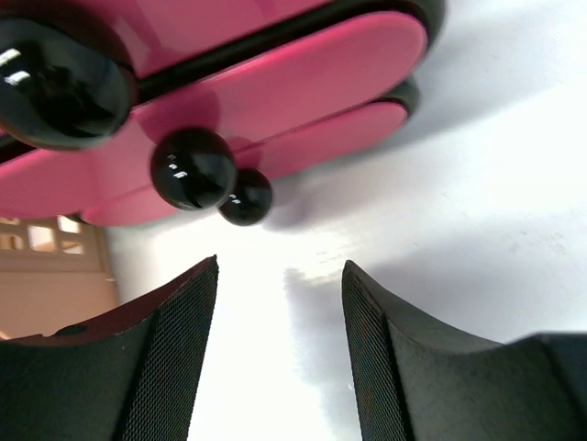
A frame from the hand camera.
[request] Is the round black knob at <68, 96> right of the gripper or left of it?
a. right
b. left
[reply] b. left
[request] From this vantage point, how far off is the round black knob at <68, 96>?
a. 1.8 inches
b. 2.9 inches
[reply] b. 2.9 inches
